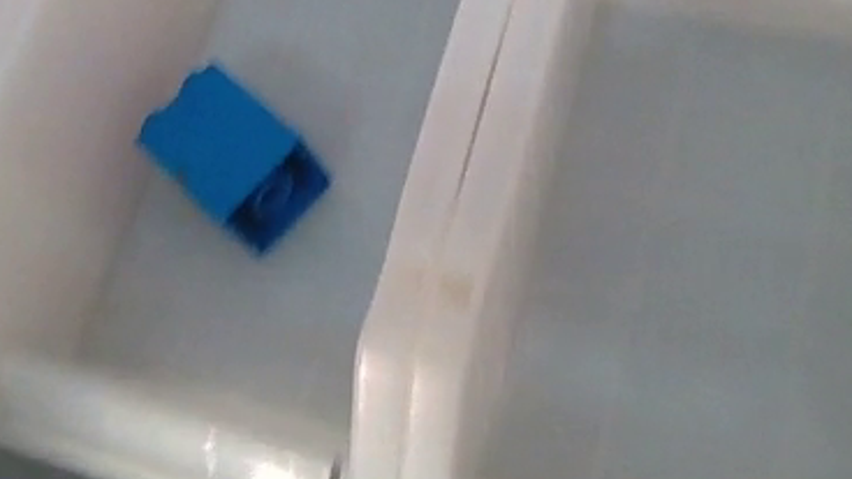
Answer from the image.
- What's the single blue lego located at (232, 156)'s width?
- Around 3.1 centimeters.
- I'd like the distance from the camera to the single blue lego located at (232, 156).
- Around 24.1 centimeters.
